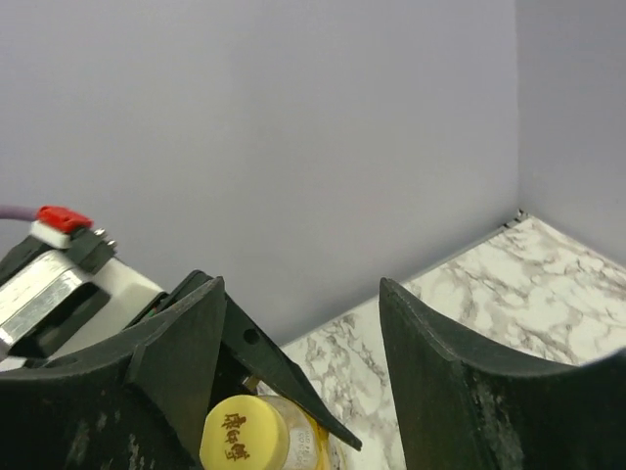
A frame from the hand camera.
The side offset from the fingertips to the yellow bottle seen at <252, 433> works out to 1.6 cm left.
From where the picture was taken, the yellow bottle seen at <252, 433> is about 13.2 cm away.
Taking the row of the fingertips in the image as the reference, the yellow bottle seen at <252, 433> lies below it.
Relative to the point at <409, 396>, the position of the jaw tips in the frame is higher.
